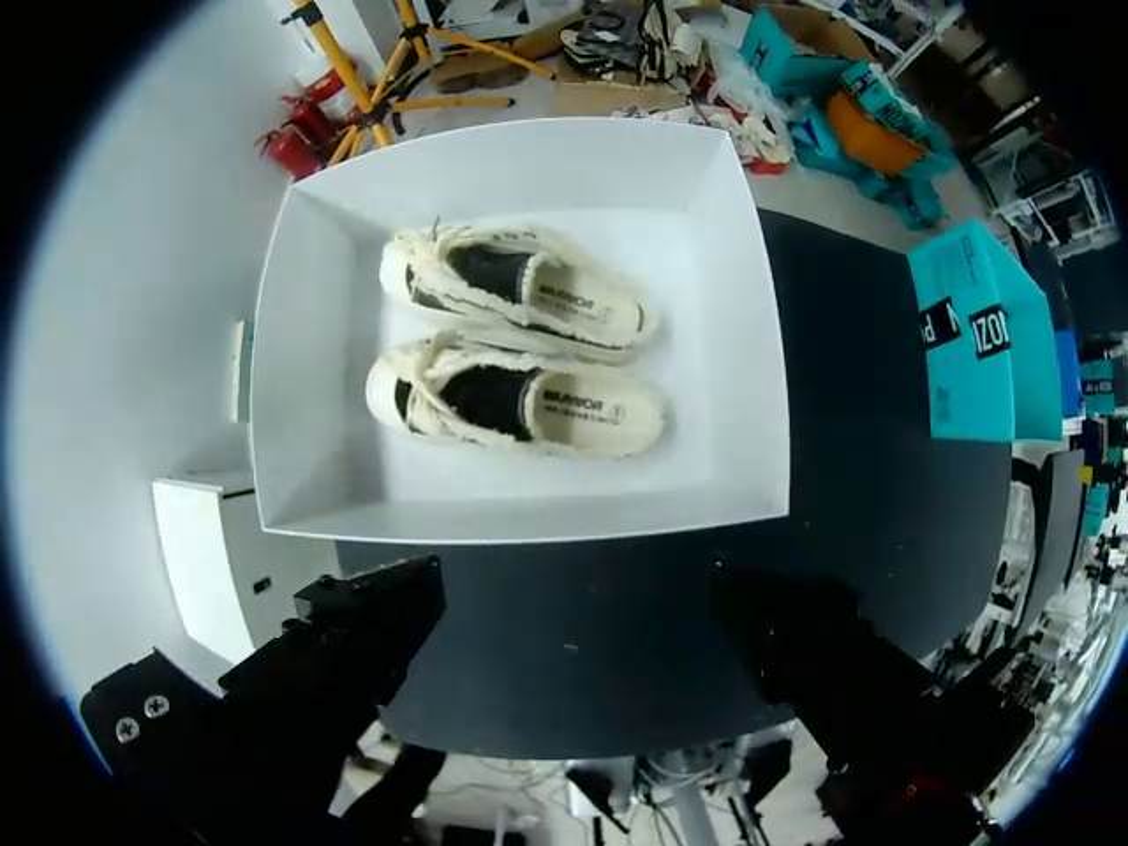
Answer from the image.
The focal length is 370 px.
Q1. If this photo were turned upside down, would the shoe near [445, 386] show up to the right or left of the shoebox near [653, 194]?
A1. Right.

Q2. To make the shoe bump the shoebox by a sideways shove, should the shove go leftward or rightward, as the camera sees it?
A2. Rightward.

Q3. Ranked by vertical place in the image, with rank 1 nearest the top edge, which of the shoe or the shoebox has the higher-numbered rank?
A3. The shoe.

